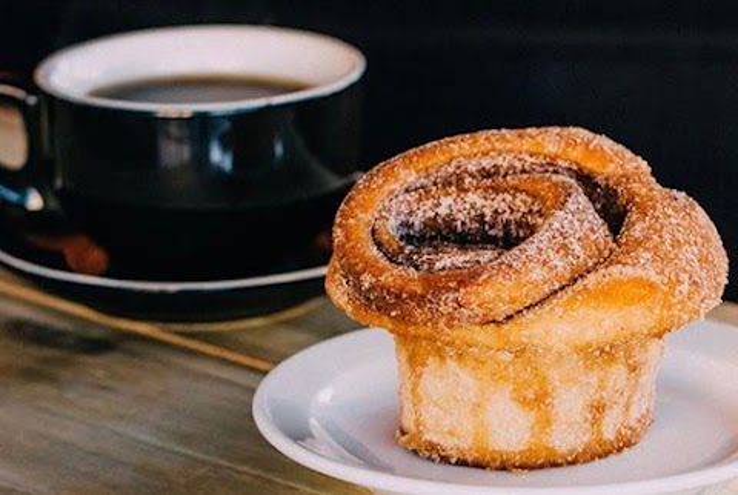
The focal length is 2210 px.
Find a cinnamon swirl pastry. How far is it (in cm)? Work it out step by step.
Pixel: (523, 291)
Edges: (332, 263), (701, 315)
Size in the image = √((701 − 332)² + (315 − 263)²) = 373 px
Real size ≈ 8.7 cm
Distance = focal length × real size ÷ size in the image = 2210 × 8.7 ÷ 373 = 51.5 cm
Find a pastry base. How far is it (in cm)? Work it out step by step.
Pixel: (525, 403)
Edges: (402, 406), (654, 394)
Size in the image = √((654 − 402)² + (406 − 394)²) = 252 px
Real size ≈ 5.9 cm
Distance = focal length × real size ÷ size in the image = 2210 × 5.9 ÷ 252 = 51.7 cm
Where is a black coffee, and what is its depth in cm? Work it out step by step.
Pixel: (197, 88)
Edges: (89, 94), (306, 85)
Size in the image = √((306 − 89)² + (94 − 85)²) = 217 px
Real size ≈ 6.7 cm
Distance = focal length × real size ÷ size in the image = 2210 × 6.7 ÷ 217 = 68.2 cm
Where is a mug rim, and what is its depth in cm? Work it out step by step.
Pixel: (206, 108)
Edges: (34, 77), (363, 65)
Size in the image = √((363 − 34)² + (77 − 65)²) = 329 px
Real size ≈ 9.6 cm
Distance = focal length × real size ÷ size in the image = 2210 × 9.6 ÷ 329 = 64.5 cm
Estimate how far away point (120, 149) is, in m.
0.618
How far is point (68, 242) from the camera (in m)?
0.669
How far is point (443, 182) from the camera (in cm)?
53.4
